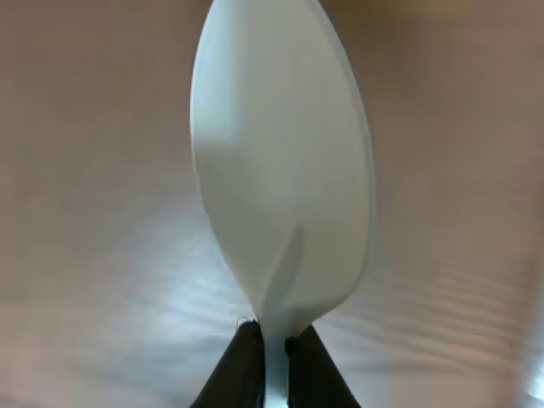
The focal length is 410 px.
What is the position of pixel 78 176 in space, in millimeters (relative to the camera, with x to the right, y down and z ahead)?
(-107, -15, 226)

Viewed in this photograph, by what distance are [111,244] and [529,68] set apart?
25.7cm

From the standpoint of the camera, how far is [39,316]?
0.775ft

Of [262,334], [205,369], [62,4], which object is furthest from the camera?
[205,369]

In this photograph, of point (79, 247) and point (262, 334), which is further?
point (79, 247)

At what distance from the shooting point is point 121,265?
0.234 m

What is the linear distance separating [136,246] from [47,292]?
59 mm

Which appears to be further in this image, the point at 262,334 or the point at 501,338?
the point at 501,338

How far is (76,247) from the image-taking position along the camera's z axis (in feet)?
0.760

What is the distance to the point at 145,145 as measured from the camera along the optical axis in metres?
0.225

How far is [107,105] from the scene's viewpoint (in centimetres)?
22.1

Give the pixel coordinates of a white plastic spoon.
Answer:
[285, 161]

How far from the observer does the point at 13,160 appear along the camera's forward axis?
224 mm

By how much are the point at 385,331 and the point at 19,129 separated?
23.9 centimetres

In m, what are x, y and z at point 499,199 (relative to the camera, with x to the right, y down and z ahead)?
(0.133, -0.003, 0.238)

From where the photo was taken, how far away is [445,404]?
254 millimetres

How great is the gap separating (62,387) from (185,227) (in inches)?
4.84

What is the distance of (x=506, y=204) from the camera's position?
0.238 meters
